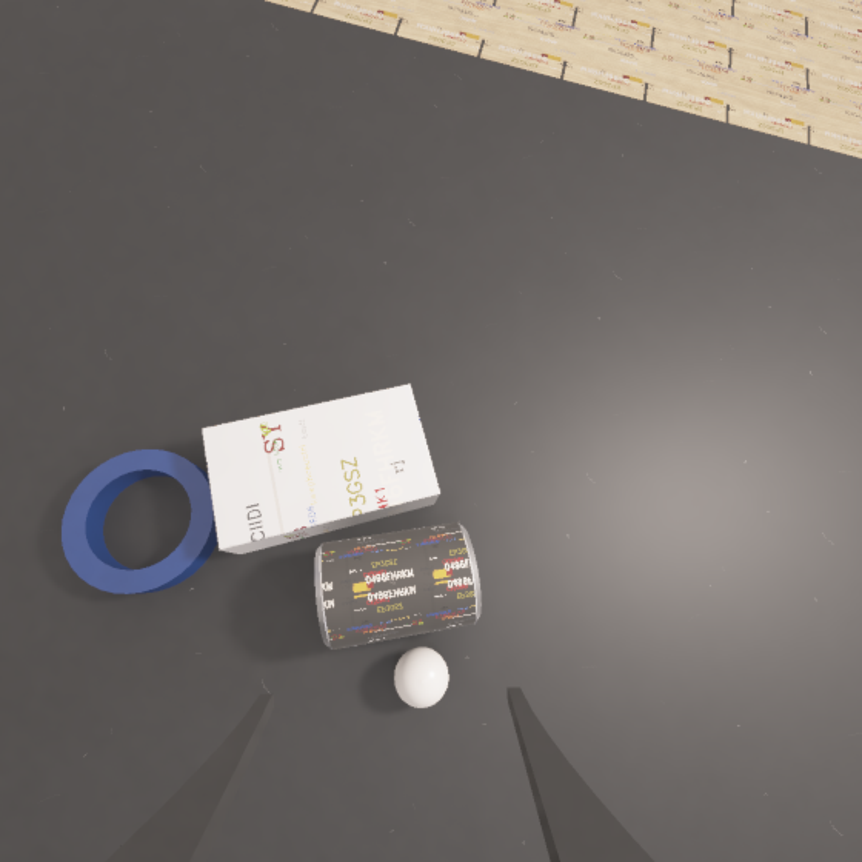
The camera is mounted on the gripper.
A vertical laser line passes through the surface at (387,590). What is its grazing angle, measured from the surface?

about 85°

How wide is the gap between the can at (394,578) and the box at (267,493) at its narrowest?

about 12 millimetres

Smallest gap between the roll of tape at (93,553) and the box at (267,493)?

about 8 millimetres

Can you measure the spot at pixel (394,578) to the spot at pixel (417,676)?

about 76 millimetres

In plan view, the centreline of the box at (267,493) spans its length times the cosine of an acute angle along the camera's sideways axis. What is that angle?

about 15°

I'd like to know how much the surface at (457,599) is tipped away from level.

about 28°

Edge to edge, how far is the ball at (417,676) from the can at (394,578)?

about 13 millimetres

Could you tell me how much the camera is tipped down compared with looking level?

about 72°

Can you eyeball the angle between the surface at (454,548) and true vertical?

about 63°

